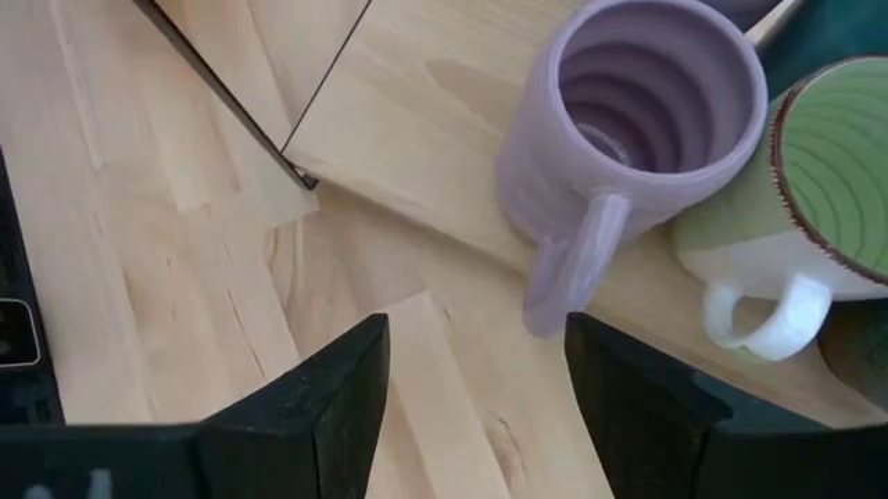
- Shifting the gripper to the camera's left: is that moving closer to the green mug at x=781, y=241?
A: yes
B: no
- B
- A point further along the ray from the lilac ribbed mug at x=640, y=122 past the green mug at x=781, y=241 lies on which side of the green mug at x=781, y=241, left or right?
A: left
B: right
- B
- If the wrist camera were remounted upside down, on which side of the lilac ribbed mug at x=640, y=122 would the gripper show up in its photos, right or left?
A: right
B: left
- A
